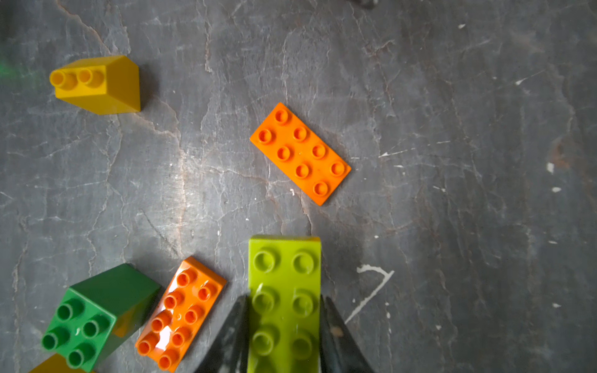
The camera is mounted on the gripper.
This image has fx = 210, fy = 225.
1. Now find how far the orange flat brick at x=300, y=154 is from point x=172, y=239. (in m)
0.105 m
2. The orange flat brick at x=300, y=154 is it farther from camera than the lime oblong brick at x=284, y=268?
yes
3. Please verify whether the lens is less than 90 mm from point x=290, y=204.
no
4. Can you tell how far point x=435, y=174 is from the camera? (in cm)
14.3 cm
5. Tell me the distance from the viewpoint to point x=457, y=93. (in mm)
144 mm
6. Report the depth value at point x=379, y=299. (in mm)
142 mm
